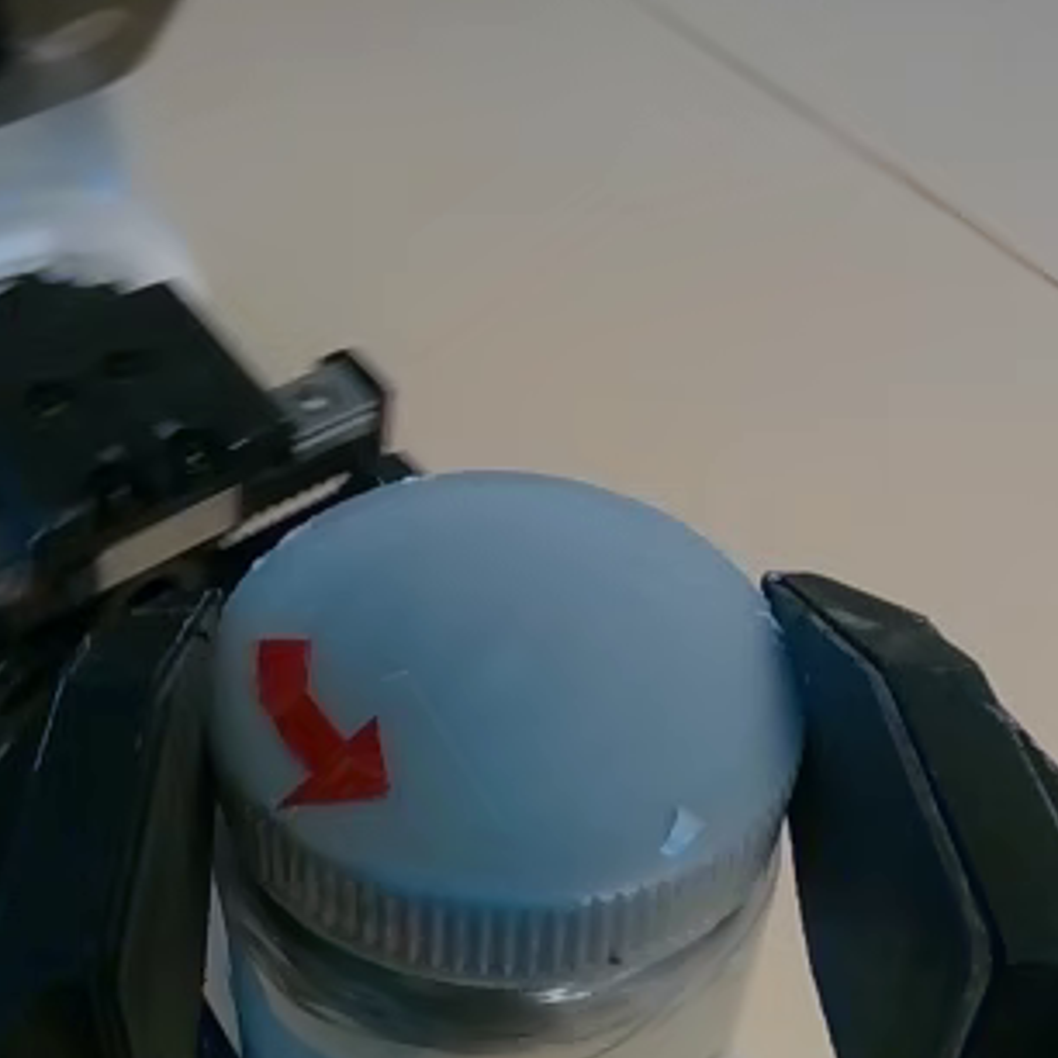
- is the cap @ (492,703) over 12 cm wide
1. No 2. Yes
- 1. No
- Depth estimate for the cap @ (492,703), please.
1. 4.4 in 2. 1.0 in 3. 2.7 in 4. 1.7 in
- 1. 4.4 in
